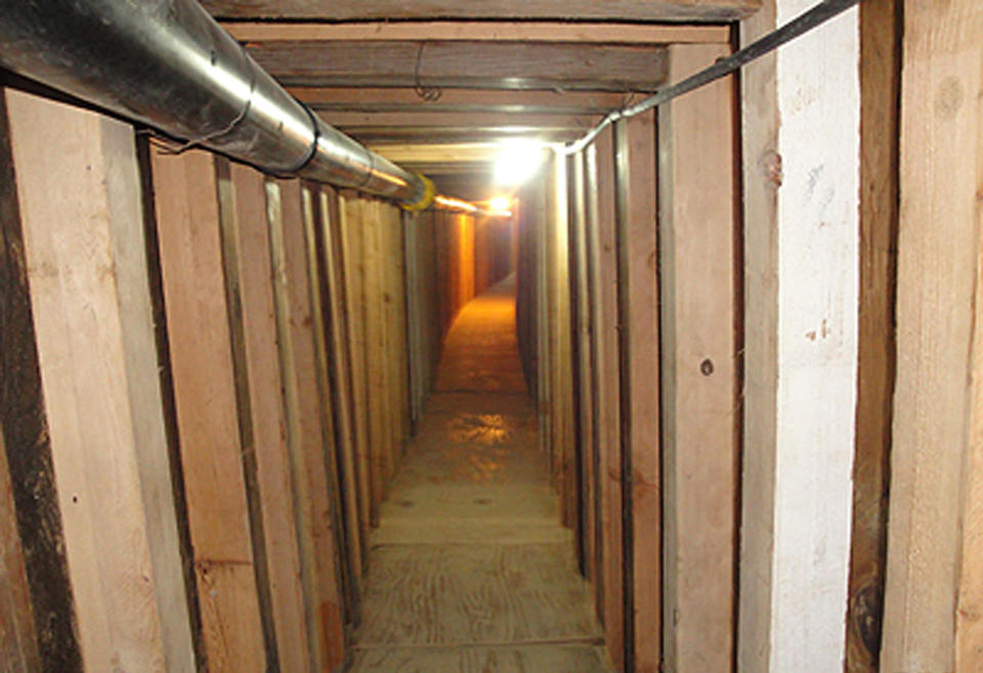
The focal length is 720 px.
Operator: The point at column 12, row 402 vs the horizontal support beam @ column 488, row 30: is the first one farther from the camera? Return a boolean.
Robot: False
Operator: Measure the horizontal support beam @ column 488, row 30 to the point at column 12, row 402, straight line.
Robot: 102.5 cm.
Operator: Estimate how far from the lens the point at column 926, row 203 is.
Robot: 90.4 cm.
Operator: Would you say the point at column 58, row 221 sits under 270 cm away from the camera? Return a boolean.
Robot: True
